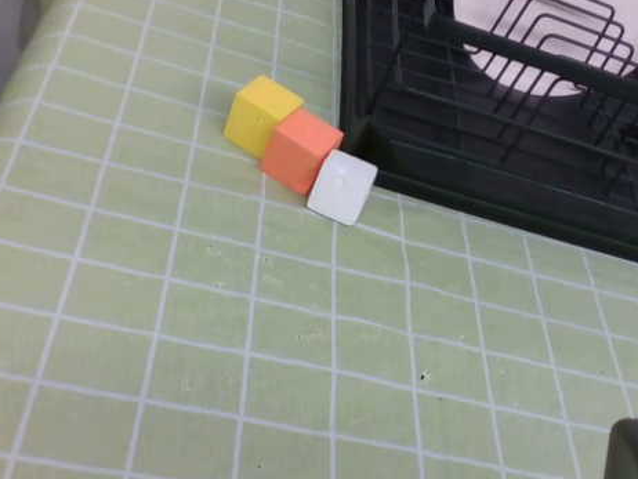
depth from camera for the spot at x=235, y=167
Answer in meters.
0.544 meters
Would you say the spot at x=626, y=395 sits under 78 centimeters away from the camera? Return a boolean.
true
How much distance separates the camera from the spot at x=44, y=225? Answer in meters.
0.460 meters
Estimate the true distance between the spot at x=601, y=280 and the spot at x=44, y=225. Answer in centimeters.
37.3 centimeters
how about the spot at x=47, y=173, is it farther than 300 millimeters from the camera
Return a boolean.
true
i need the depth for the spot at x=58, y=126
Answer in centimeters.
51.8 centimeters
